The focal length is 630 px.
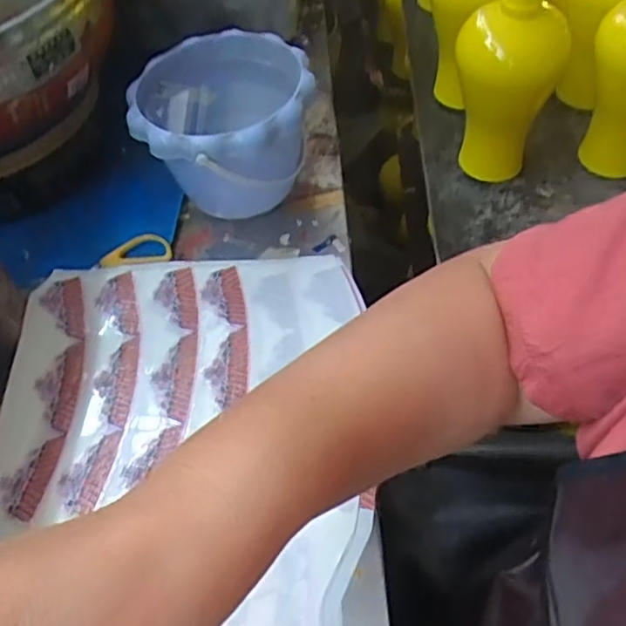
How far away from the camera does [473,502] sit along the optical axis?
0.495m

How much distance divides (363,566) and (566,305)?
8.85 inches

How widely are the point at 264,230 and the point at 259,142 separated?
110mm

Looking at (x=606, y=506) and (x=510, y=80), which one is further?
(x=510, y=80)

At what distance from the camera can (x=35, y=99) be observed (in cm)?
48.3

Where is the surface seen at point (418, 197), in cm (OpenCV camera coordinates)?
(17.5, -19.2, 105.1)

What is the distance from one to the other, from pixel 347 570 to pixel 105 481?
179mm

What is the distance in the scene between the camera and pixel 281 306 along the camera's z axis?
521mm

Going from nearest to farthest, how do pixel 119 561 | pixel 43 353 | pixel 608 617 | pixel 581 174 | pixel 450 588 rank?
pixel 119 561 → pixel 608 617 → pixel 450 588 → pixel 43 353 → pixel 581 174

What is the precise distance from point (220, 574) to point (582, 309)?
0.587 feet

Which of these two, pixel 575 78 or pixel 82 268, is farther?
pixel 575 78

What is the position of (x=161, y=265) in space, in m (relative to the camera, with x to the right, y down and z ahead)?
(-0.131, -0.041, 0.546)

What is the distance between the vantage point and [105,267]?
1.820 ft

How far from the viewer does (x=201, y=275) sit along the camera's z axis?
0.547m

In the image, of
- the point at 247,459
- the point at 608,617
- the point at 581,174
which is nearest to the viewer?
the point at 247,459

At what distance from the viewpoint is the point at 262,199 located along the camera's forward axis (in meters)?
0.562

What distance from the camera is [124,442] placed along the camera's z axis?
18.22 inches

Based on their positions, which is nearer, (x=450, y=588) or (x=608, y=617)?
(x=608, y=617)

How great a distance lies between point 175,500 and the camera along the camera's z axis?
7.49 inches

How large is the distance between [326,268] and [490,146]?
281 millimetres

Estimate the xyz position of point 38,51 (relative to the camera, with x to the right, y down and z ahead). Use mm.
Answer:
(-201, -191, 463)

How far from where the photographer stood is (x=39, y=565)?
16.2cm

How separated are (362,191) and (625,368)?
3.087 ft
